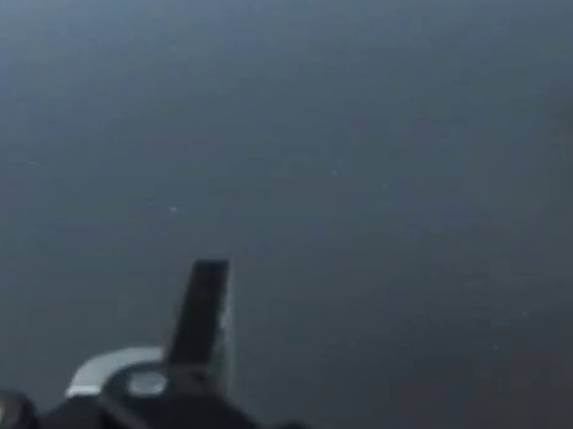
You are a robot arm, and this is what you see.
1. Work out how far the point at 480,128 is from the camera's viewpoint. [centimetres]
56.7 centimetres
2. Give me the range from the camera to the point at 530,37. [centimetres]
54.6 centimetres
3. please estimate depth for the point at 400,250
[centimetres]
60.1 centimetres
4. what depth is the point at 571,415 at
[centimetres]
61.1 centimetres
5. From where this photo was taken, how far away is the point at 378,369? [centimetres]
62.8 centimetres
